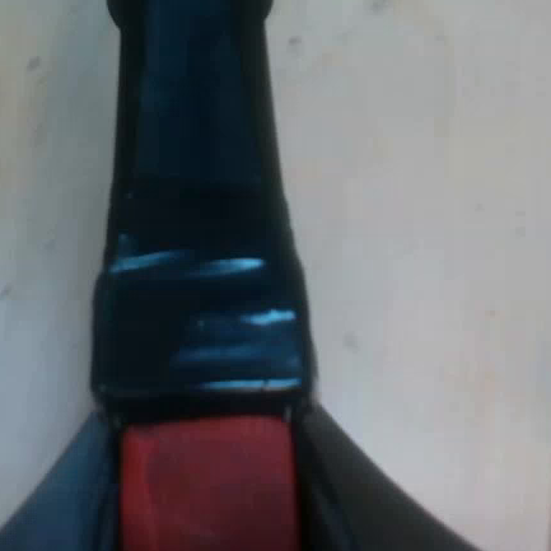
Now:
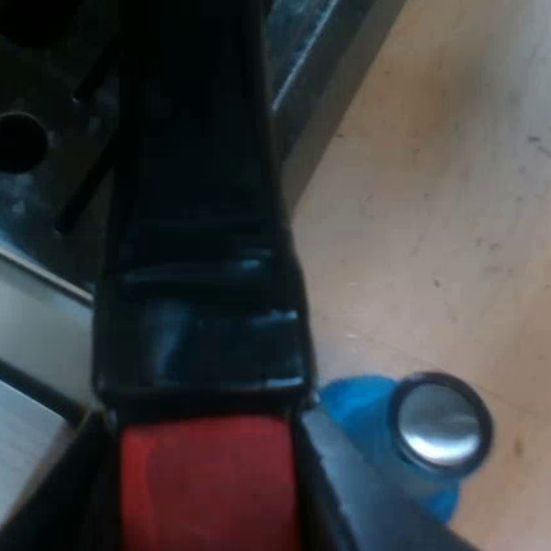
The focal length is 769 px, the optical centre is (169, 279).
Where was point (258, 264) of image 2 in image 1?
moved
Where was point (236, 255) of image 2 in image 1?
moved
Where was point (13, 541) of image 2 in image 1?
on the gripper
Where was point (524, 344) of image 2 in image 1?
out of view
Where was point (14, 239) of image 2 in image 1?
out of view
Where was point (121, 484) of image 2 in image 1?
on the gripper
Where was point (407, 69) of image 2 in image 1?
out of view
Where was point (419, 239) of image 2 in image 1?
out of view
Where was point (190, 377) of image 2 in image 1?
moved
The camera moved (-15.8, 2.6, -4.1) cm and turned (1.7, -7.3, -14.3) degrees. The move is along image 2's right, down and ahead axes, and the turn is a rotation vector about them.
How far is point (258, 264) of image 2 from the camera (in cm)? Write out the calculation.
In image 1: it moved, so can't triangulate
Depth by eye ≈ 9.6 cm
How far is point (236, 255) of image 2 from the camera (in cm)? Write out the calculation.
In image 1: it moved, so can't triangulate
Depth by eye ≈ 9.6 cm
